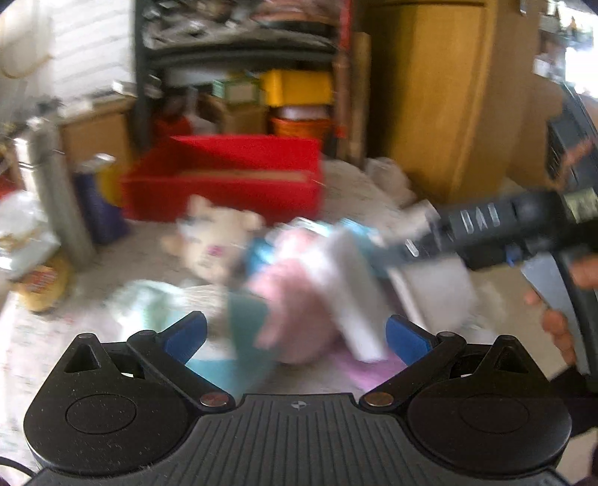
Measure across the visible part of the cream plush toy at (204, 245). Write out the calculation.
True span: about 7.7 cm
Edge pixels: (189, 268), (229, 207)
Span in the image = sqrt((229 - 189)^2 + (268 - 207)^2) = 73 px
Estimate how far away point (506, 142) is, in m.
0.611
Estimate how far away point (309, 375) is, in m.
0.214
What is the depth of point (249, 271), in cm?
28.7
